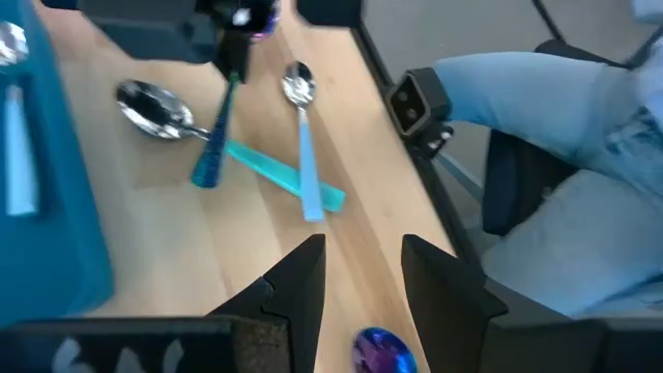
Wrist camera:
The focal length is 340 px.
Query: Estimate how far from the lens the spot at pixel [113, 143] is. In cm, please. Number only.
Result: 25.3
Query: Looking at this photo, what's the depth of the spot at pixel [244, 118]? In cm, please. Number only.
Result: 28.7
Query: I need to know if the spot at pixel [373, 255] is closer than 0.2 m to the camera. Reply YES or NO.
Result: NO
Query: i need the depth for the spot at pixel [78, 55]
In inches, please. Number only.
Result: 10.6
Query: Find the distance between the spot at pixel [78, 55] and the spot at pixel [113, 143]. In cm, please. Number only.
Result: 8.6
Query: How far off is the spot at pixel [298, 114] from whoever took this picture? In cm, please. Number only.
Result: 30.1
